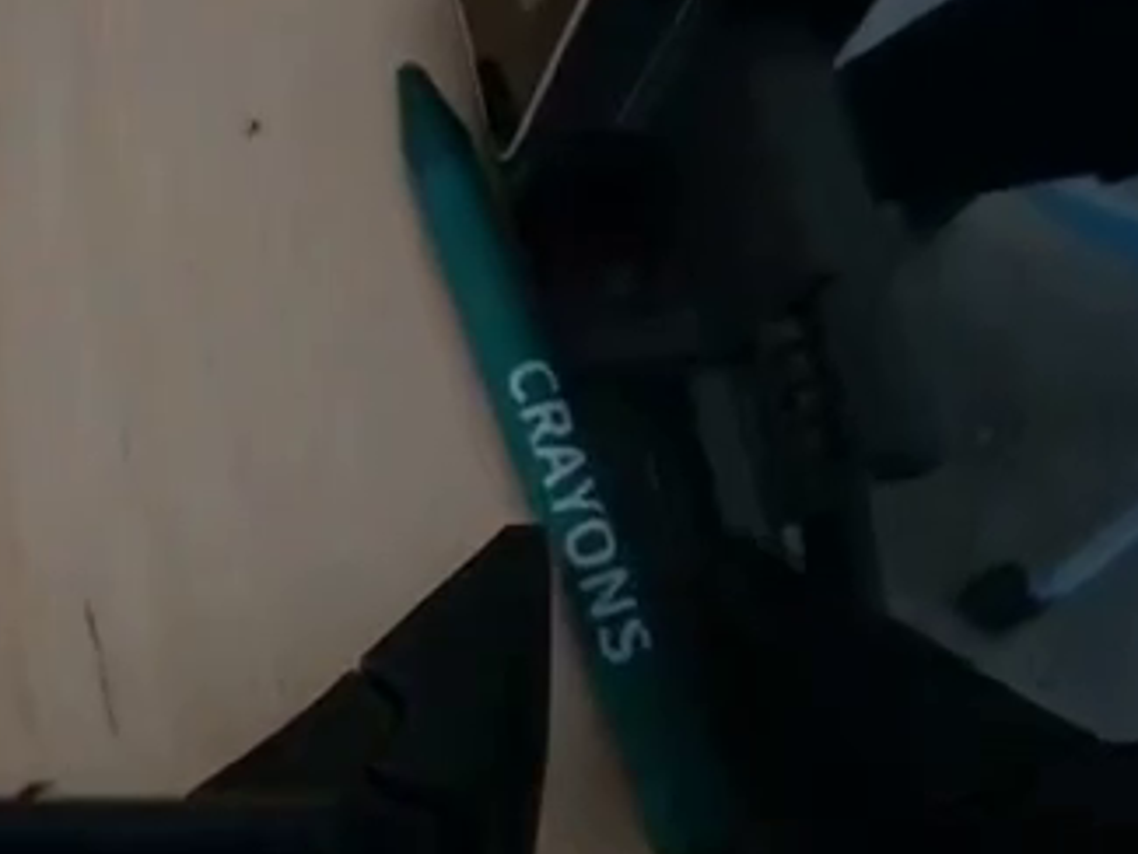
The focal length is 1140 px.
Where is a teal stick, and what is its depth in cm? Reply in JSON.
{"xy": [628, 649], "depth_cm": 11.0}
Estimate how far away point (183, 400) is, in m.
0.126
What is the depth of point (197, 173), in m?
0.134
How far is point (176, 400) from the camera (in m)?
0.125
